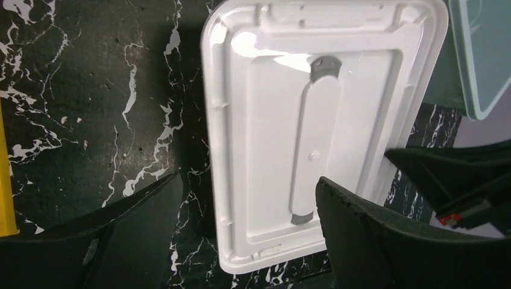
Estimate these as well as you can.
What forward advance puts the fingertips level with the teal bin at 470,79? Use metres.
0.177 metres.
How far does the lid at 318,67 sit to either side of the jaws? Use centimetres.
Right 6.1 centimetres.
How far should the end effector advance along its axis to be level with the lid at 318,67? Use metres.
0.115 metres.
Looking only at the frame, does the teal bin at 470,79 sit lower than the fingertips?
No.
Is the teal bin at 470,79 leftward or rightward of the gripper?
Right.
